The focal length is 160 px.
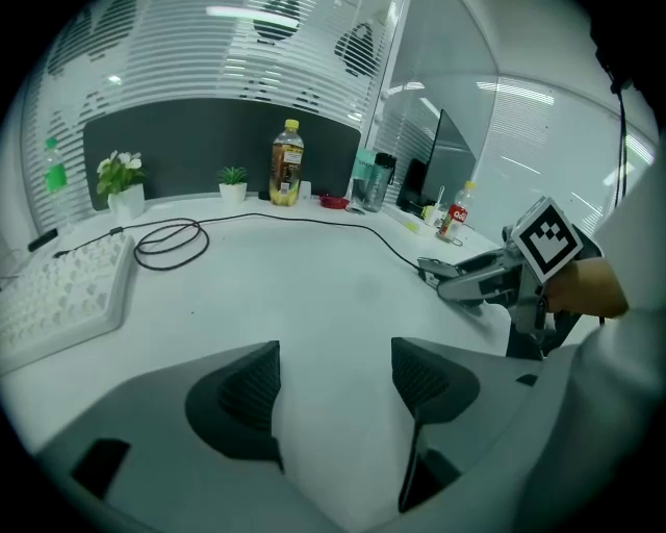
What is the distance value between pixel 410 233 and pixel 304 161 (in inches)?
14.51

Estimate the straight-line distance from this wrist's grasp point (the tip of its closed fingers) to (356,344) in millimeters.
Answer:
19

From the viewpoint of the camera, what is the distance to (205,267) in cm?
14.9

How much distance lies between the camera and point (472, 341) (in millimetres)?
140

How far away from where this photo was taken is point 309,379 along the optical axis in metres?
0.09

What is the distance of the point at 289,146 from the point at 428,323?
40.2cm

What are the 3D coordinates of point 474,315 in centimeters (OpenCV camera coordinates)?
(20.5, 7.3, 18.0)

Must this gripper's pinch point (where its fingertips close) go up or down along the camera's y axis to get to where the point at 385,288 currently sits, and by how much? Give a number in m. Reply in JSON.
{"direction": "up", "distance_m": 0.025}

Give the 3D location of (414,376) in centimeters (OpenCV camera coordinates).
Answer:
(3.9, 5.3, 6.1)

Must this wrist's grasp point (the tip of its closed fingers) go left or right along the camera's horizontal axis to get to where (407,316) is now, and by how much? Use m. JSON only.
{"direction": "right", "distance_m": 0.072}

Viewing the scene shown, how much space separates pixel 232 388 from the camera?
4.4 centimetres

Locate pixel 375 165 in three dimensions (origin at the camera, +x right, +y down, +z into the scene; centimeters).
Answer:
(13.3, -32.8, 45.0)

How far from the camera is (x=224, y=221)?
0.801ft

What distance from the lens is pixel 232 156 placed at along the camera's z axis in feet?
0.98

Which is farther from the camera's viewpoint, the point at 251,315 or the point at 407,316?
the point at 407,316

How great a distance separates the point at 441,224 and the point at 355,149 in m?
0.37

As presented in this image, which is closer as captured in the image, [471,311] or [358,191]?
[471,311]

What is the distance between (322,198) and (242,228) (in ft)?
0.92

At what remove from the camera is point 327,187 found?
48.3 centimetres

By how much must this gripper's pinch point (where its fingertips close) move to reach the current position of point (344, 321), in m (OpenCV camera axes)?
(0.002, -0.003, 0.028)

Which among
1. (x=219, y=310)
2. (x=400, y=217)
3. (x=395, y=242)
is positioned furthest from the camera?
(x=400, y=217)

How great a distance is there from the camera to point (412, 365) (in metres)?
0.06

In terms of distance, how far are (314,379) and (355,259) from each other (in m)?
0.17

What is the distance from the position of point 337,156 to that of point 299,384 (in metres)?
0.54

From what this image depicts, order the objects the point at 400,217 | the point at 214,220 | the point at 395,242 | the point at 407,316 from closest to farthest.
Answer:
the point at 407,316, the point at 214,220, the point at 395,242, the point at 400,217

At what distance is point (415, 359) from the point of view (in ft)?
0.21

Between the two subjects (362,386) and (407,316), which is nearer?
(362,386)
